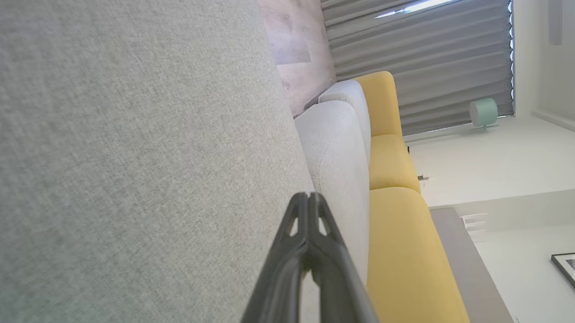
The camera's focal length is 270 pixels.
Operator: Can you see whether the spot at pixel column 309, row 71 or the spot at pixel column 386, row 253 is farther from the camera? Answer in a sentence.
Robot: Between the spot at pixel column 309, row 71 and the spot at pixel column 386, row 253, the one lying at greater depth is the spot at pixel column 309, row 71.
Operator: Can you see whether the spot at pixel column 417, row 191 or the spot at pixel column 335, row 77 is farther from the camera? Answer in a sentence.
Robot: Between the spot at pixel column 417, row 191 and the spot at pixel column 335, row 77, the one lying at greater depth is the spot at pixel column 335, row 77.
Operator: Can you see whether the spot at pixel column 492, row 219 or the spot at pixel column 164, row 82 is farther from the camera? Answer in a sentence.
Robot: Between the spot at pixel column 492, row 219 and the spot at pixel column 164, row 82, the one lying at greater depth is the spot at pixel column 492, row 219.
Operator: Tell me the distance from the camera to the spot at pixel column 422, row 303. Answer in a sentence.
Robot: The spot at pixel column 422, row 303 appears at a camera distance of 3 feet.
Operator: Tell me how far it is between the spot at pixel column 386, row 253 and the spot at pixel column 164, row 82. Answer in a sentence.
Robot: The distance separating the spot at pixel column 386, row 253 and the spot at pixel column 164, row 82 is roughly 4 feet.
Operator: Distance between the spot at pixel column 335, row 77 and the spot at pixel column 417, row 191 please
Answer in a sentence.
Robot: The 3D distance between the spot at pixel column 335, row 77 and the spot at pixel column 417, row 191 comes to 7 feet.
